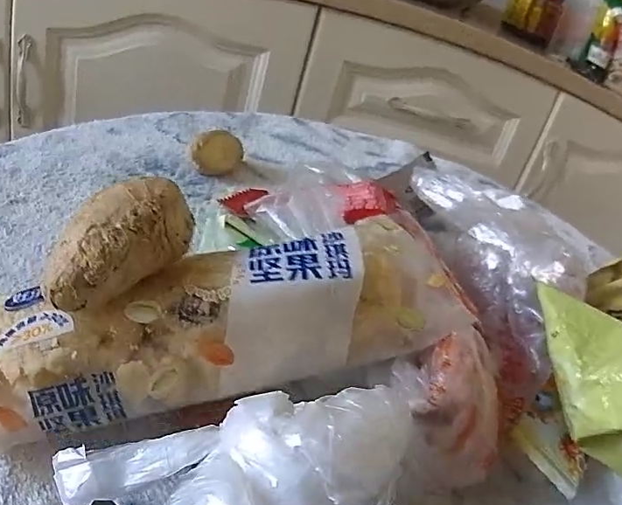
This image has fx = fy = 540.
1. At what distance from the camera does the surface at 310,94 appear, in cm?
68.6cm.
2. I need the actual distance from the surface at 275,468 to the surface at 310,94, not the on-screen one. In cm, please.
63.4cm.
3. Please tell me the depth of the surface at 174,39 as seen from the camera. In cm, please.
61.2cm.
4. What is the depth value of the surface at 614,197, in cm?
86.1cm.
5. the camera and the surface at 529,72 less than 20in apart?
No.
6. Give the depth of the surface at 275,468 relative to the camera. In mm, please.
101mm.
